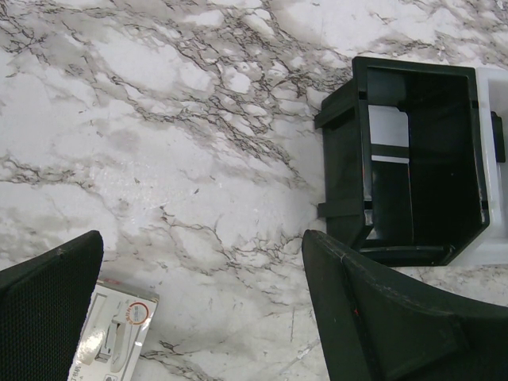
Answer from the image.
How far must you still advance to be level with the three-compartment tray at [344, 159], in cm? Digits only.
13.5
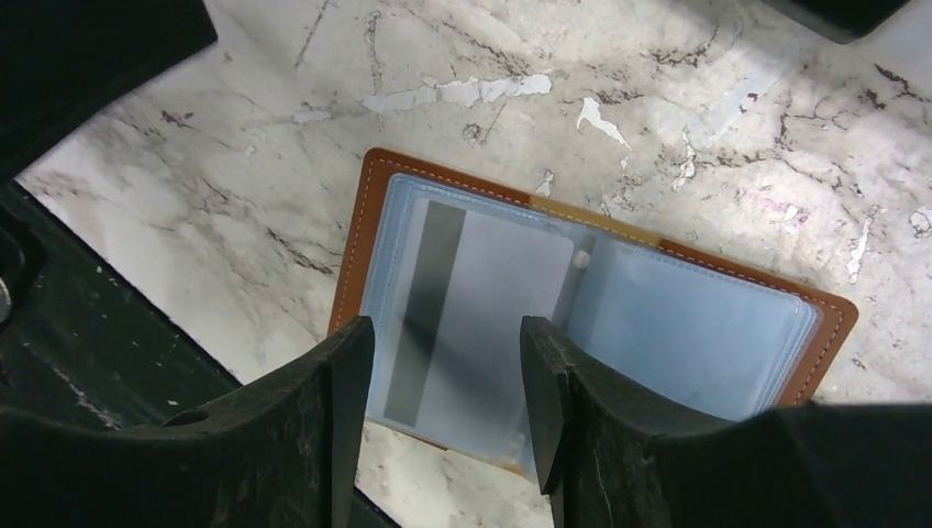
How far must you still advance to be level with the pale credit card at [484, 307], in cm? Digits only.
1.6
